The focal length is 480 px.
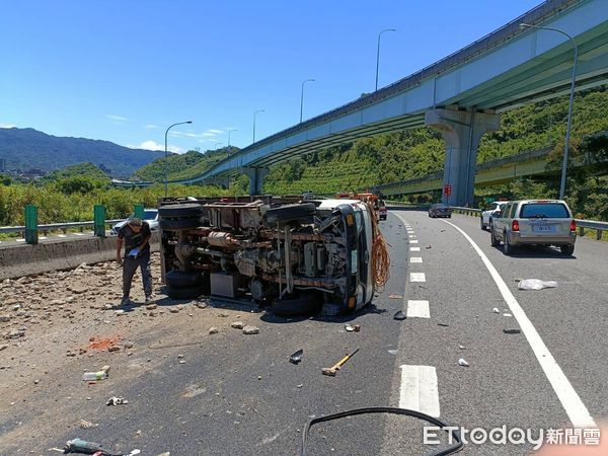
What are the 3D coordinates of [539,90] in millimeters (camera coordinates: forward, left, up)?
(39438, -19559, 11399)

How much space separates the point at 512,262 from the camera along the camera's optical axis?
1226cm

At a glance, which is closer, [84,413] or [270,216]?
[84,413]

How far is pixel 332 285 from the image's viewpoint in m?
6.96

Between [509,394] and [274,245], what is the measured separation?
4218 mm

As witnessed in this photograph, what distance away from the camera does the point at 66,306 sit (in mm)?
8719

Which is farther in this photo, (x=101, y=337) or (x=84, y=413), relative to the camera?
(x=101, y=337)

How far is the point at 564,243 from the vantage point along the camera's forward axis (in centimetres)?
1358

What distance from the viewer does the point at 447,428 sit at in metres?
3.56

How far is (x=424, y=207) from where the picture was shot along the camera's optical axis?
64.1 meters

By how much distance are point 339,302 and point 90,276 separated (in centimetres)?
810

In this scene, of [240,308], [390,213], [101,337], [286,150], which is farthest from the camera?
[286,150]

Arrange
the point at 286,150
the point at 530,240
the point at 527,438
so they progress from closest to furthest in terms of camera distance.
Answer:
the point at 527,438
the point at 530,240
the point at 286,150

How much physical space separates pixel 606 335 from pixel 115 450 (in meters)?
5.61

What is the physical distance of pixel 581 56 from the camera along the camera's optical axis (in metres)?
31.0

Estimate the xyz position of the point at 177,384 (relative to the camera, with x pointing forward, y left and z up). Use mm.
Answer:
(4609, 1224, -1519)

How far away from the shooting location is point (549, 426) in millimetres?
3584

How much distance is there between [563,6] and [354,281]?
27.9 meters

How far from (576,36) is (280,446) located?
30.5 meters

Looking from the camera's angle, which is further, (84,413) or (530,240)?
(530,240)

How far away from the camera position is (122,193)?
120ft

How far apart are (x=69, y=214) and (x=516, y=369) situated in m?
28.0

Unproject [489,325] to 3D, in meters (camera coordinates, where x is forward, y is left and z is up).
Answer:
(6.38, -2.50, -1.31)
